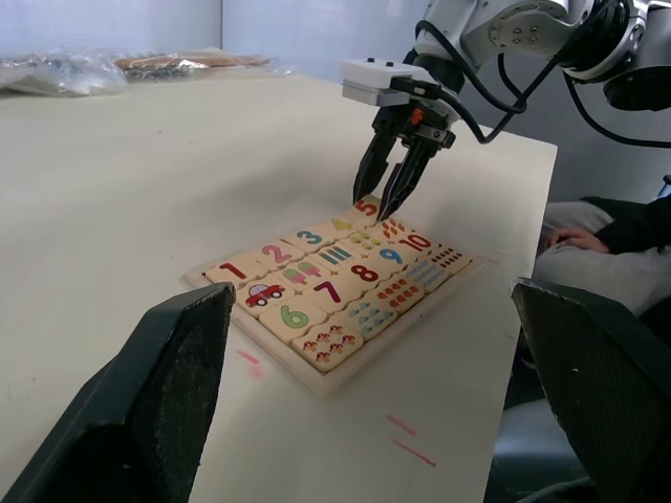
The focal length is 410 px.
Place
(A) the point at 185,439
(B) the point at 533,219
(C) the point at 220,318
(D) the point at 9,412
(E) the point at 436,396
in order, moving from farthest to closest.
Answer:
(B) the point at 533,219
(E) the point at 436,396
(D) the point at 9,412
(C) the point at 220,318
(A) the point at 185,439

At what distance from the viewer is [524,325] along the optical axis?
0.099 m

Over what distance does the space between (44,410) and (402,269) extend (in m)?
0.231

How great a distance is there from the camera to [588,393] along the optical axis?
0.073 m

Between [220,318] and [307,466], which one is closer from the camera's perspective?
[220,318]

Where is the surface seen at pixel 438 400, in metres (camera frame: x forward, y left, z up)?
(0.221, -0.055, -0.082)

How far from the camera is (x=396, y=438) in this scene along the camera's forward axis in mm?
197

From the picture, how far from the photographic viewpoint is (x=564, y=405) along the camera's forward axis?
0.080m

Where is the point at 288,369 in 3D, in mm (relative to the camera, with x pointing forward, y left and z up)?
(221, 26, -65)

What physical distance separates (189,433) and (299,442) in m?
0.127

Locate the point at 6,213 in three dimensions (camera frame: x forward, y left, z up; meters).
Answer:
(0.296, 0.242, 0.026)

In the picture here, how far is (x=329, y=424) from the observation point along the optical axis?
19.7 cm

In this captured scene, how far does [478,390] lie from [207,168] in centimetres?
32.8

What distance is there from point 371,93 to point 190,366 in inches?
10.79

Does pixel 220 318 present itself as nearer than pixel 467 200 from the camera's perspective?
Yes

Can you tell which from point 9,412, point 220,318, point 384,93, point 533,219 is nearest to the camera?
point 220,318

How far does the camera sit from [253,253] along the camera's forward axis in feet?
0.981

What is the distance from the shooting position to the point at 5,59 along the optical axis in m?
0.531

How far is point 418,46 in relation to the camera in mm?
345

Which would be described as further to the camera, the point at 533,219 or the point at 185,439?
the point at 533,219

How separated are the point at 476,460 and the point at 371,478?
0.176 ft

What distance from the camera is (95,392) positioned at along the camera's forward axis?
0.058 metres

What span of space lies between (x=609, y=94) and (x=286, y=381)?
0.369 meters
